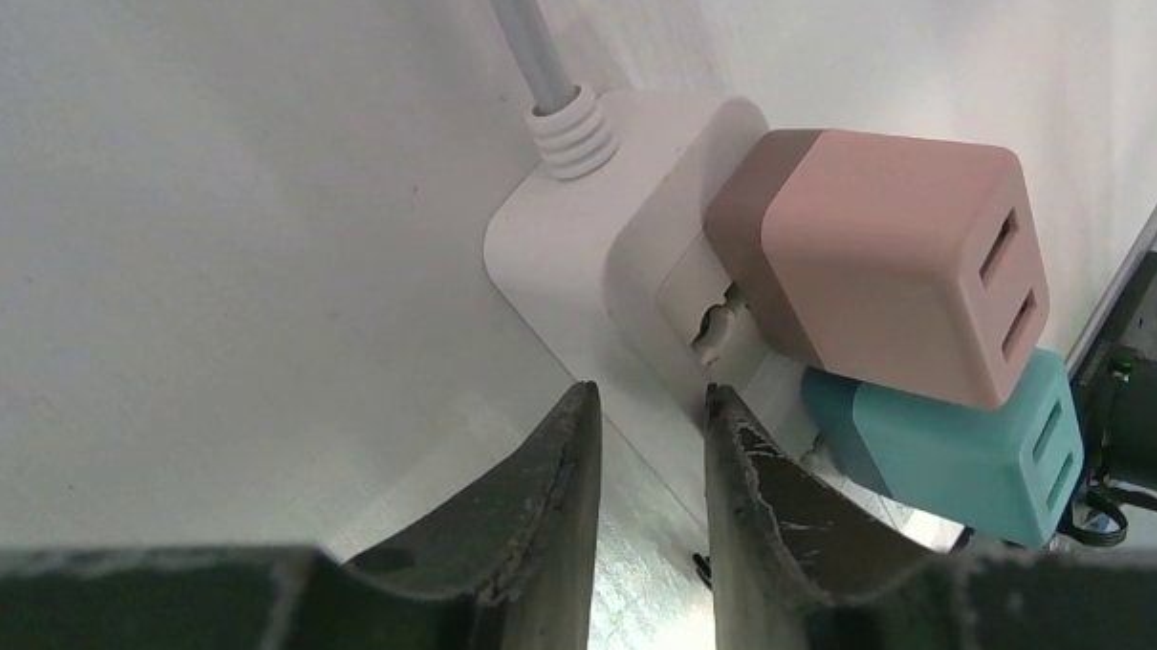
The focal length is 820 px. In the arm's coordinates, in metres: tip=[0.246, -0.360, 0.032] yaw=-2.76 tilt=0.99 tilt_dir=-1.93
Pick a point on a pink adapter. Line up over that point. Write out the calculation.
Pink adapter: at (888, 270)
Going straight down, the gripper lands at: (651, 398)
Gap right in the image ≈ 0.006 m
Gap up in the image ≈ 0.028 m
Image right, in the arm's axes = (cos(yaw), sin(yaw)) = (cos(-2.76), sin(-2.76)) = (-0.928, -0.372)
Image up, in the arm's axes = (-sin(yaw), cos(yaw)) = (0.372, -0.928)
Move = gap right · image right + gap up · image up = 0.006 · (-0.928, -0.372) + 0.028 · (0.372, -0.928) = (0.005, -0.028) m
New position = tip + move = (0.246, -0.360) + (0.005, -0.028) = (0.251, -0.388) m
Length of the move = √(0.005² + (-0.028)²) = 0.028 m
Lined up before moving (within 0.02 m)? 0.028 ≥ 0.02, so no
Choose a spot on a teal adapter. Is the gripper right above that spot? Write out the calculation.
Teal adapter: at (964, 452)
Going straight down, the gripper lands at: (651, 398)
Gap right in the image ≈ 0.034 m
Gap up in the image ≈ -0.008 m
Image right, in the arm's axes = (cos(yaw), sin(yaw)) = (cos(-2.76), sin(-2.76)) = (-0.928, -0.372)
Image up, in the arm's axes = (-sin(yaw), cos(yaw)) = (0.372, -0.928)
Move = gap right · image right + gap up · image up = 0.034 · (-0.928, -0.372) + (-0.008) · (0.372, -0.928) = (-0.035, -0.005) m
New position = tip + move = (0.246, -0.360) + (-0.035, -0.005) = (0.211, -0.365) m
Length of the move = √((-0.035)² + (-0.005)²) = 0.035 m
Lined up (within 0.02 m)? 0.035 ≥ 0.02, so no
